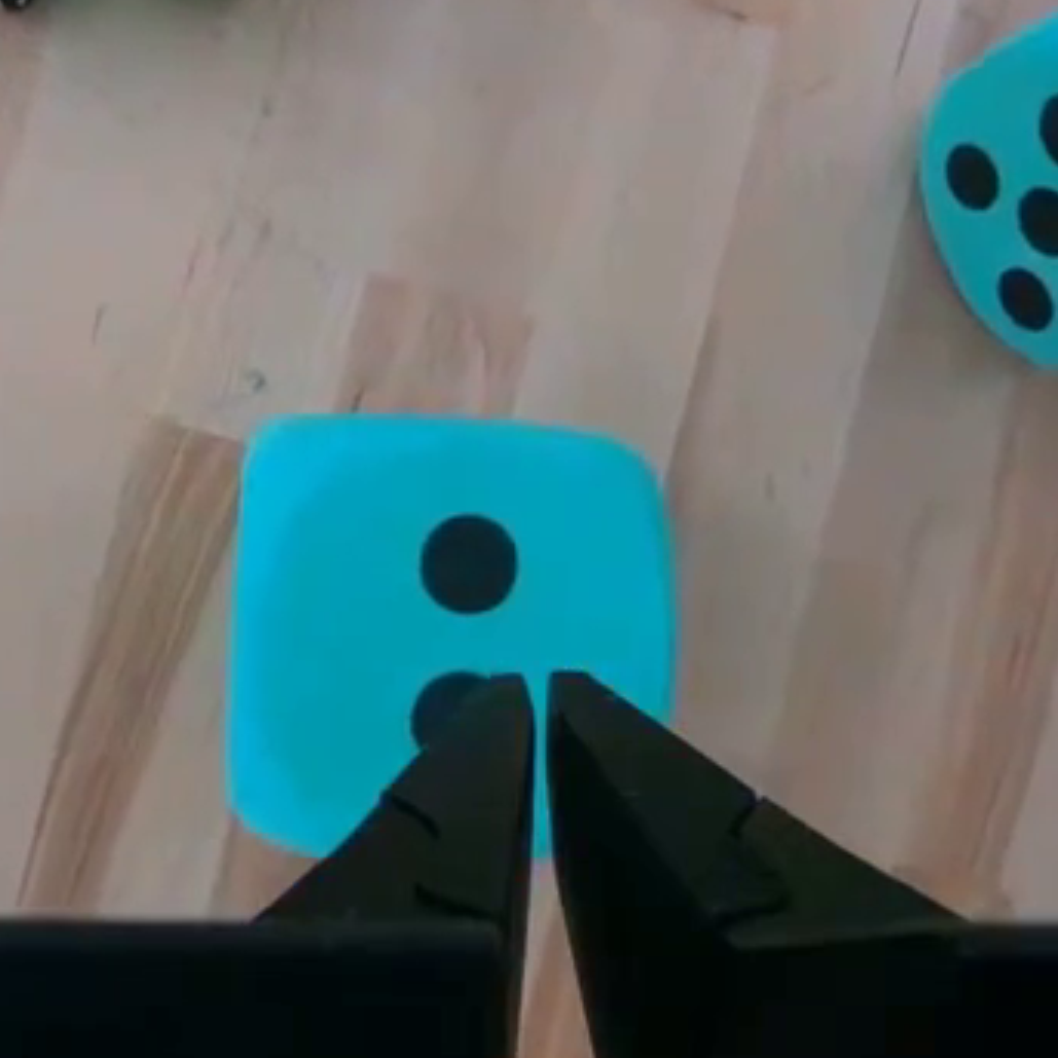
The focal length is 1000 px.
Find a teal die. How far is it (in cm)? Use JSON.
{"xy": [451, 550], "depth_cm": 17.1}
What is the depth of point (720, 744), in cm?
26.3
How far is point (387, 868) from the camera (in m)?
0.064
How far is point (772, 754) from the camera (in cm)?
26.5
